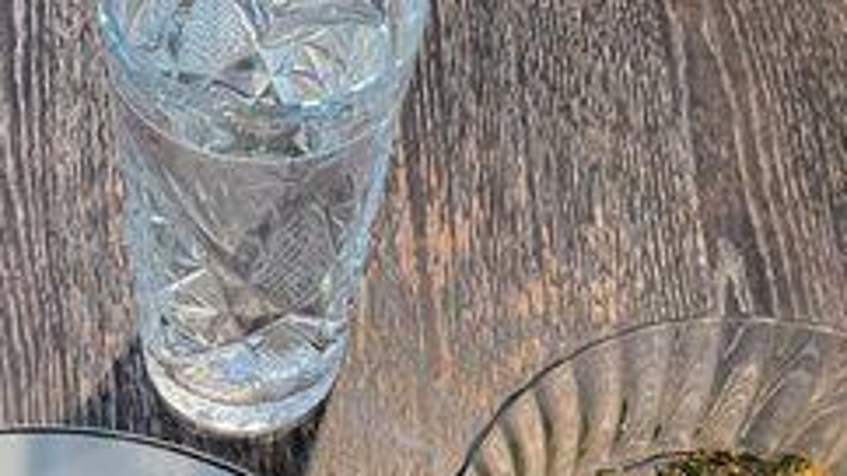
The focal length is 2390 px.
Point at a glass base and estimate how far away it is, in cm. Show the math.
Position in the image: (239, 411)
Endpoints: (159, 397), (316, 407)
Span in pixels = √((316 - 159)² + (407 - 397)²) = 157 px
Actual span ≈ 4.8 cm
Depth = focal length × actual span / span in pixels = 2390 × 4.8 / 157 = 73.1 cm
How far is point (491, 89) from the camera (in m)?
0.806
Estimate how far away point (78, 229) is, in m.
0.770
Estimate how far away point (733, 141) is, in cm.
79.7
